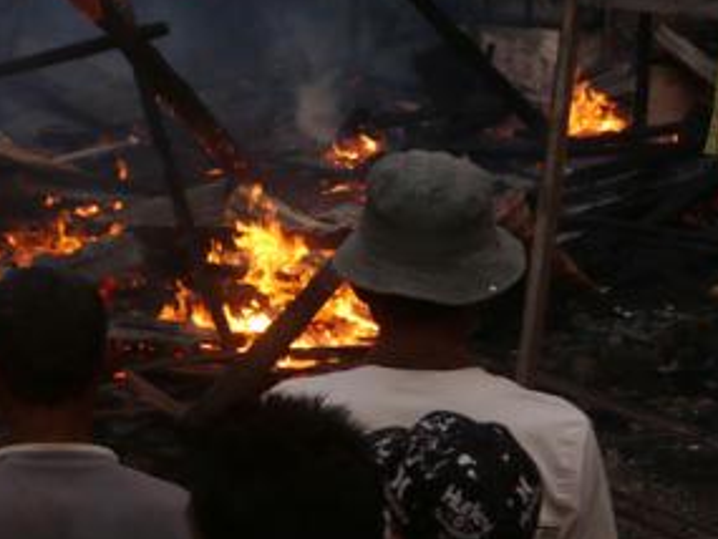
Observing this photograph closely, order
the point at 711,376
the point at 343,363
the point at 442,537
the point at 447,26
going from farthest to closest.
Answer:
the point at 447,26 > the point at 711,376 > the point at 343,363 > the point at 442,537

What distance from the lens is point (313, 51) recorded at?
25.1 m

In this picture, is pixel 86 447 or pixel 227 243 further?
pixel 227 243

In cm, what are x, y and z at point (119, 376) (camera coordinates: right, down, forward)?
(-138, 62, 952)

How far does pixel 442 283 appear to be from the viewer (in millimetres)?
3314

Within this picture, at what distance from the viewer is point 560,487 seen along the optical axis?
3.06m

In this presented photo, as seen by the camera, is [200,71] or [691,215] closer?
[691,215]

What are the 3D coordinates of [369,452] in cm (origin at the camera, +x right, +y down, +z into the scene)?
(1, 27, 243)

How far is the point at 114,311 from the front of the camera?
11050mm

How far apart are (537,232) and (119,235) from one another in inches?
215

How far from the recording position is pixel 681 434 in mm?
8504

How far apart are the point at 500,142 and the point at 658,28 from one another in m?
2.34

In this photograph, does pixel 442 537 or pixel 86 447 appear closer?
pixel 442 537

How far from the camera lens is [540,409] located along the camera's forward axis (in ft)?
10.3

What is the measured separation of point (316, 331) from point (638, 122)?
19.3ft

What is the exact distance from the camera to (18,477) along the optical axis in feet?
10.1

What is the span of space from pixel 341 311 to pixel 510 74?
15.0m

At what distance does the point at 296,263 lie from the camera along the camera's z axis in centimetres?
1200

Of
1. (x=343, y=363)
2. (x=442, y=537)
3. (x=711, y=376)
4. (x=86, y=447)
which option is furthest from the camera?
(x=711, y=376)

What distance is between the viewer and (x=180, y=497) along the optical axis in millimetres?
3132

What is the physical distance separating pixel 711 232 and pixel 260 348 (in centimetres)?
639

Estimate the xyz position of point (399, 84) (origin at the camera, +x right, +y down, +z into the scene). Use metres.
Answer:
(0.56, -2.54, 22.94)

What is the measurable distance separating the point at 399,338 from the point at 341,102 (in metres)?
18.0
